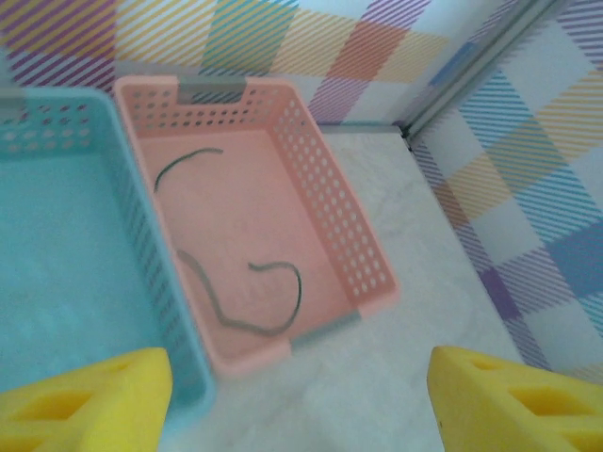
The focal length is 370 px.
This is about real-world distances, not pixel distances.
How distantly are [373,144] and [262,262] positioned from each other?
1.011ft

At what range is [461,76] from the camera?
1.954 ft

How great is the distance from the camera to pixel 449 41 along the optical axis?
535 mm

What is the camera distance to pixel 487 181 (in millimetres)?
612

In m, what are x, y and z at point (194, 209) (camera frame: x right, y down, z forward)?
(-0.112, -0.020, 0.409)

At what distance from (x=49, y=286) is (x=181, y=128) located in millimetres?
220

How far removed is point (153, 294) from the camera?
0.327 m

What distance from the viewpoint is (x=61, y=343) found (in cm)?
30.2

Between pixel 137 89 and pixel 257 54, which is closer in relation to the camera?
pixel 137 89

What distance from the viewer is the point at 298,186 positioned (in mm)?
479

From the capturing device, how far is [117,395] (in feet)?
0.226

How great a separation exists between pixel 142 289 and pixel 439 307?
38.0 cm

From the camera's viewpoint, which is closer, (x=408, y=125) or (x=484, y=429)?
(x=484, y=429)

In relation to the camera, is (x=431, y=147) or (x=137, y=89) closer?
(x=137, y=89)

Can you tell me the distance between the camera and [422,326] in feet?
1.565

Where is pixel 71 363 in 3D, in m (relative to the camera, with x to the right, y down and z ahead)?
(-0.183, 0.112, 0.299)

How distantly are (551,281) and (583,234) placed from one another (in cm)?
8.4

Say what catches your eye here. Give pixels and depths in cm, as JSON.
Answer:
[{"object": "pink basket", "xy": [372, 282], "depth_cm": 40.7}]
